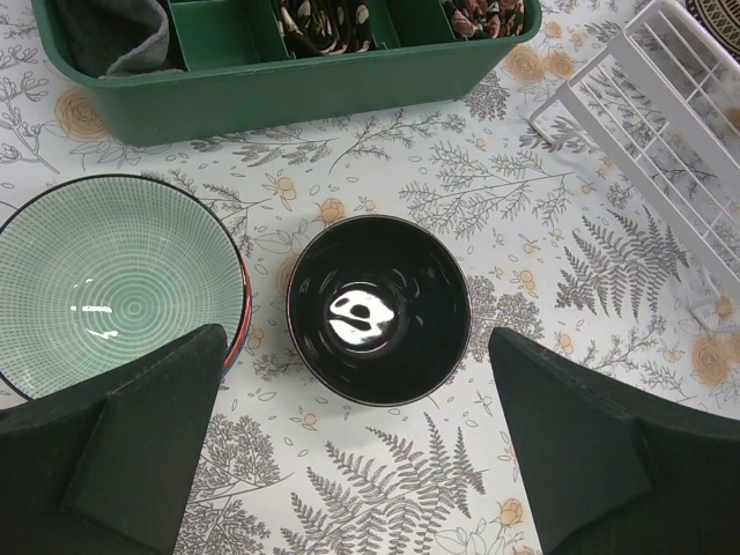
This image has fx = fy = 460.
### Tell me whether the black bowl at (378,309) or the dish rack at (656,97) is closer to the end effector's fingertips.
The black bowl.

